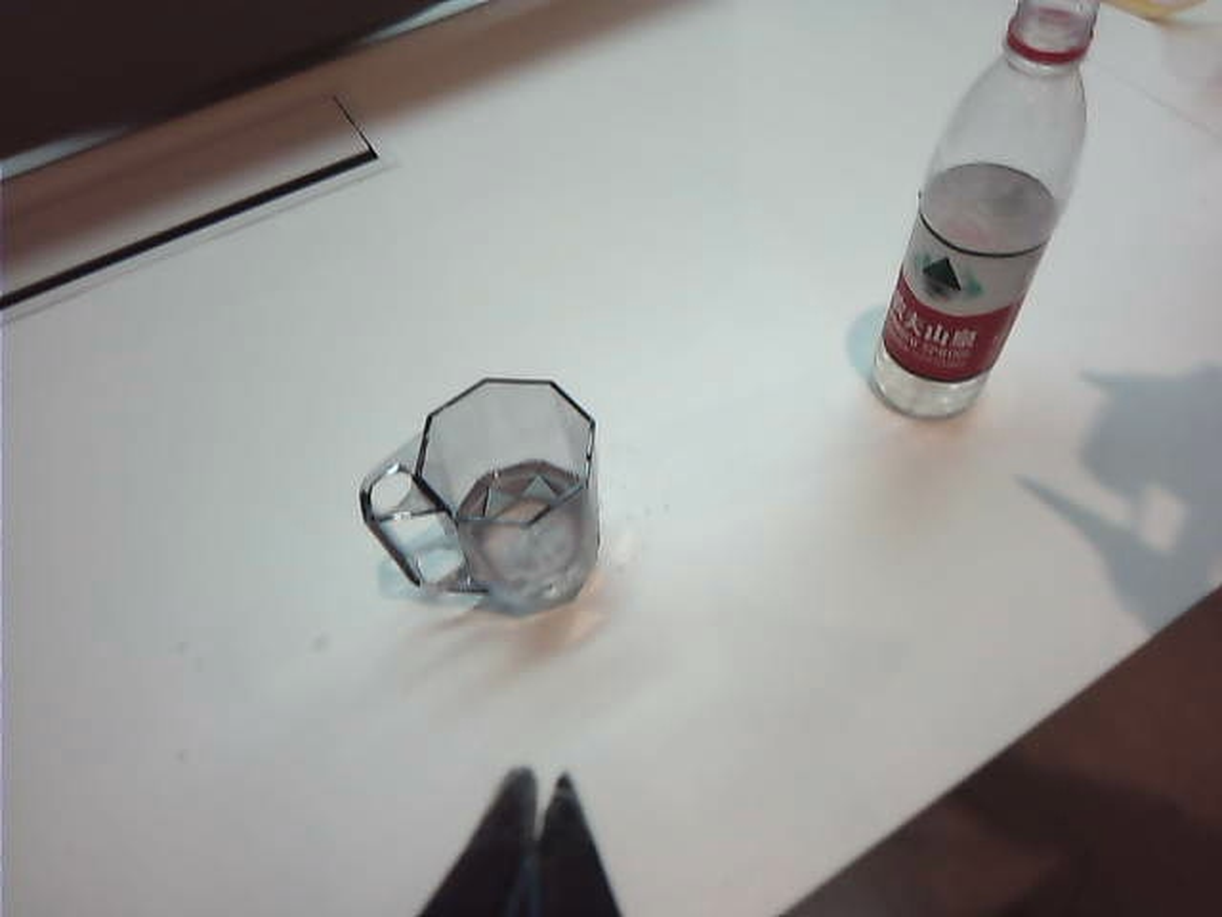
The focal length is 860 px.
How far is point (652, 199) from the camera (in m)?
0.624
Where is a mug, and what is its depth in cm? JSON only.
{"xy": [501, 495], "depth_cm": 46.5}
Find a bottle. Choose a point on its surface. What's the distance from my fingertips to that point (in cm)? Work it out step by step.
Where the fingertips would meet: at (542, 808), depth ~ 9.5 cm
Bottle: at (978, 218), depth ~ 39.1 cm
Ahead = object depth - fingertip depth = 39.1 - 9.5 = 29.6 cm
Right of the fingertips ~ 16.7 cm
Down from the fingertips ~ -14.7 cm
Distance = sqrt(ahead**2 + right**2 + down**2) = sqrt(29.6**2 + 16.7**2 + (-14.7)**2) = 37.0 cm
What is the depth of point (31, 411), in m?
0.541
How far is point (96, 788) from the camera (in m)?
0.411
